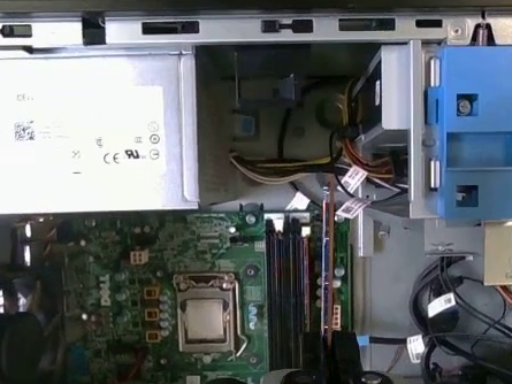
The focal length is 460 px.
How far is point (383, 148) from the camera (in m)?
0.341
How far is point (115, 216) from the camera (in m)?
0.373
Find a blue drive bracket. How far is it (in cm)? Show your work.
Position in the image: (478, 104)
Edge pixels: (476, 46), (476, 220)
Size in the image = 220 - 46 = 174 px
True size ≈ 8.2 cm
Depth = focal length · true size / size in the image = 460 · 8.2 / 174 = 21.7 cm
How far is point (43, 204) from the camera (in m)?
0.228
